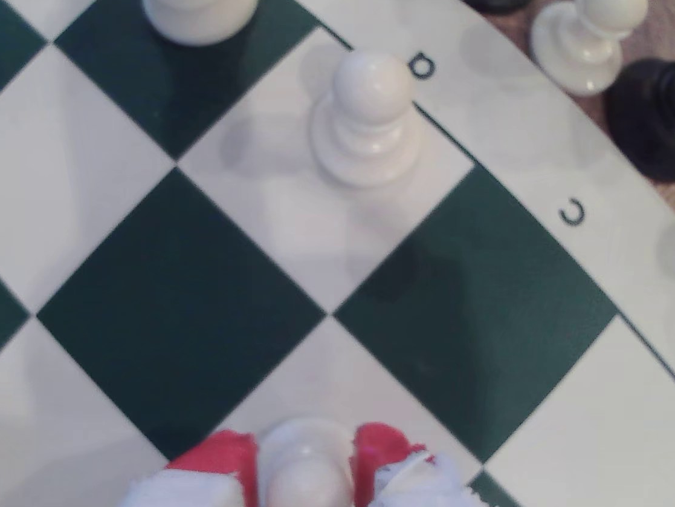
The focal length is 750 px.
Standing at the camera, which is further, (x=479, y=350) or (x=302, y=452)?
(x=479, y=350)

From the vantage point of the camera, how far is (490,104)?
0.129 meters

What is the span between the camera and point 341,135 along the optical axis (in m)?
0.118

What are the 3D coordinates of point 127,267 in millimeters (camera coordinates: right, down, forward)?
(-36, 2, 125)

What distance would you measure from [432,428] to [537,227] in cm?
3.9

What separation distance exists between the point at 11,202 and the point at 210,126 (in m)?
0.040

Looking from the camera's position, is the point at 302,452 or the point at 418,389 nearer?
the point at 302,452

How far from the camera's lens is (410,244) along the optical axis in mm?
126

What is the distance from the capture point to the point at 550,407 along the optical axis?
123 mm

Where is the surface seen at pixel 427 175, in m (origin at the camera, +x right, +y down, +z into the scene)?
(0.016, -0.013, 0.128)

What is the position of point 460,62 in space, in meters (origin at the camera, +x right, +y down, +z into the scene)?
(0.023, -0.035, 0.130)

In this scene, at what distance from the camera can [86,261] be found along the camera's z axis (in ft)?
0.410

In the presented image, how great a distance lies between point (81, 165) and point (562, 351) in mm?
91

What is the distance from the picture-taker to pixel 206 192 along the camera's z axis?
0.416 feet

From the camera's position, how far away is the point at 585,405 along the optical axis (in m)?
0.123

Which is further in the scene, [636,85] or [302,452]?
[636,85]

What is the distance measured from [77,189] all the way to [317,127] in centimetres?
4.4

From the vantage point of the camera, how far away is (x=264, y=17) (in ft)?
0.430

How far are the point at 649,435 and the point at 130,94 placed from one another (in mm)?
114

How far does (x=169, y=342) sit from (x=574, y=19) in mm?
92

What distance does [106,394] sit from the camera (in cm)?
12.2
